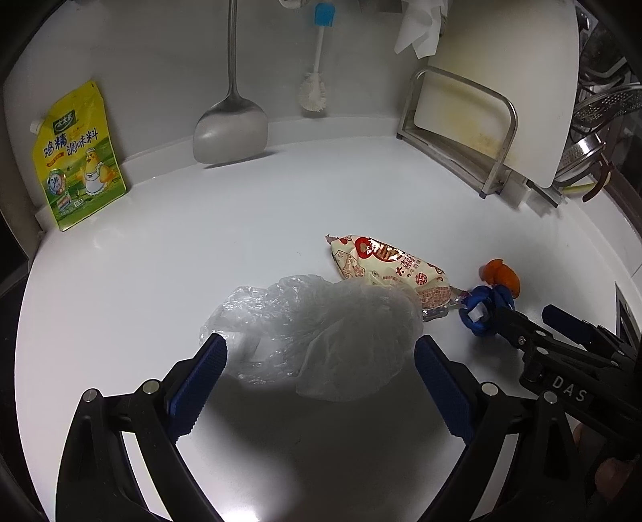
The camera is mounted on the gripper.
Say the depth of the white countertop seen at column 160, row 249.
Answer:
19.1 centimetres
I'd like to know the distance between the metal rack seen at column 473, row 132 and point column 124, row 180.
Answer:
52.3 centimetres
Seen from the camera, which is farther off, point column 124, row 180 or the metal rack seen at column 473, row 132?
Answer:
the metal rack seen at column 473, row 132
